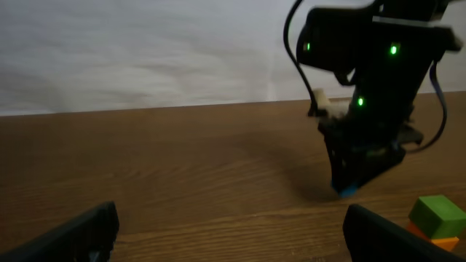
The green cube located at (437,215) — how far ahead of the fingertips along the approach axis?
around 9.7 centimetres
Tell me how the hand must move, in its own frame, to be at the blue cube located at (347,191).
right 15.5 centimetres, then down 14.8 centimetres, then forward 19.5 centimetres
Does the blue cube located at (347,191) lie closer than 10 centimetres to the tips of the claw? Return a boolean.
false
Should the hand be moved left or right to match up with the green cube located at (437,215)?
right
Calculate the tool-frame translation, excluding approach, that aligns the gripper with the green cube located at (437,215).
right 18.3 centimetres, then down 8.8 centimetres
